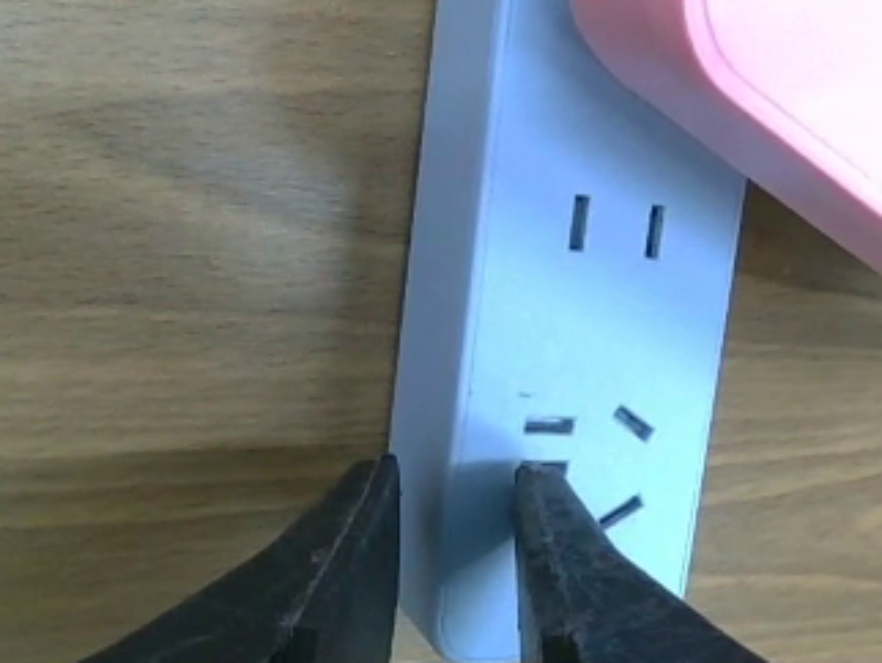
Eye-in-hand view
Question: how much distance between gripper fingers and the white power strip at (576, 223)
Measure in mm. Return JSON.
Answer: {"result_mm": 40}

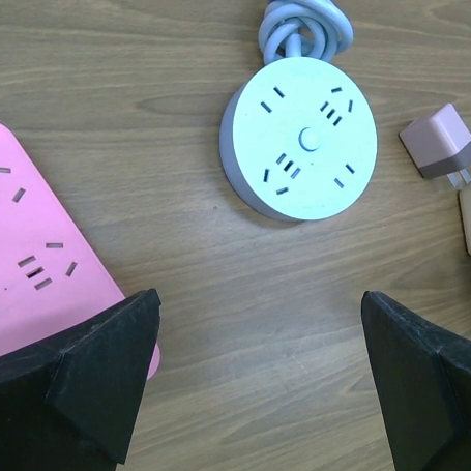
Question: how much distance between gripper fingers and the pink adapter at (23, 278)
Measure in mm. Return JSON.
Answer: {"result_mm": 114}

